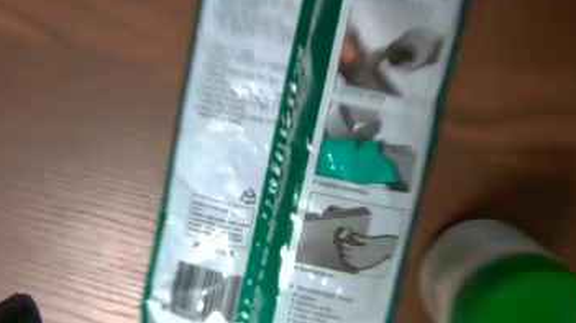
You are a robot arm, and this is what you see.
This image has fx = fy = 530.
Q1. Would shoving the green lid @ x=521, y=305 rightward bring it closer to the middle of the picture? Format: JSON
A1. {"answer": "no"}

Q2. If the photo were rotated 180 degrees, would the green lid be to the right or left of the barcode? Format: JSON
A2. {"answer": "left"}

